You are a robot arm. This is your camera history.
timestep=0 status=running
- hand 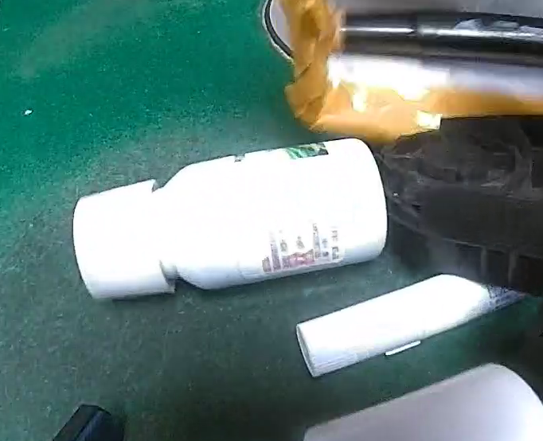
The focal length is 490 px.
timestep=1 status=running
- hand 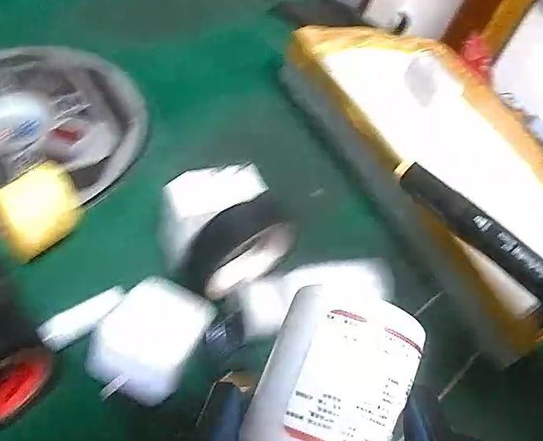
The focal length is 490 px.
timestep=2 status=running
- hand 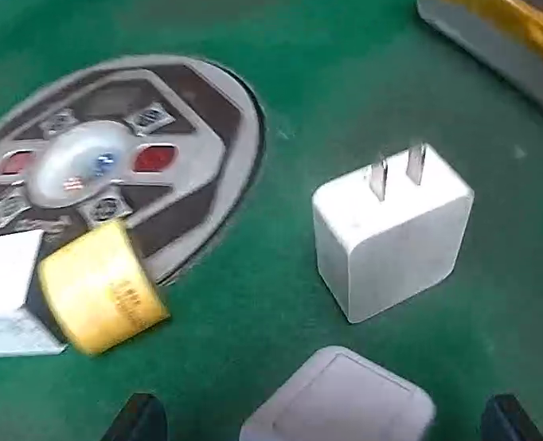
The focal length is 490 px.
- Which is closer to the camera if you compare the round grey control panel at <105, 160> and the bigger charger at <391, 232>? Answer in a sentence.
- The bigger charger is closest.
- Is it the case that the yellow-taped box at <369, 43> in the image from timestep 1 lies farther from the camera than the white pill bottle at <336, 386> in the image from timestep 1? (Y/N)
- Y
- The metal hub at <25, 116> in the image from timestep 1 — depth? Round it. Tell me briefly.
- Close to 29 centimetres.
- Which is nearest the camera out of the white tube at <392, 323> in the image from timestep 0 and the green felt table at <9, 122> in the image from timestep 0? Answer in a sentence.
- Pretty sure it's the white tube.
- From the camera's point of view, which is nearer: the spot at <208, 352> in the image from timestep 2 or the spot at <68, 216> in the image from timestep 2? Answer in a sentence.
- The spot at <208, 352> in the image from timestep 2 is closest.
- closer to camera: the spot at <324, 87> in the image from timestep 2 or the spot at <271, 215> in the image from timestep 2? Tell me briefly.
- the spot at <271, 215> in the image from timestep 2
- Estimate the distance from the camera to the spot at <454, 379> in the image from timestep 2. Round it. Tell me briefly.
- Depth: 15 centimetres.
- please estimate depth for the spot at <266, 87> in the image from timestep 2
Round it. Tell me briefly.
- About 26 centimetres from the camera.
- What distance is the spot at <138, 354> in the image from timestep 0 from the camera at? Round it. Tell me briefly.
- Roughly 13 centimetres from the viewpoint.
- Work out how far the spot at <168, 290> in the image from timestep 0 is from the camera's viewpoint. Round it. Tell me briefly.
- Around 13 centimetres.
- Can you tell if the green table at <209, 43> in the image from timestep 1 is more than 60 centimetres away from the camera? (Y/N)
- N
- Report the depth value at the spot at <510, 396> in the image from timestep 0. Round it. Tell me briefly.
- Depth: 8 centimetres.
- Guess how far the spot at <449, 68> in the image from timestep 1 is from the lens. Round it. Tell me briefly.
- Maybe 44 centimetres.
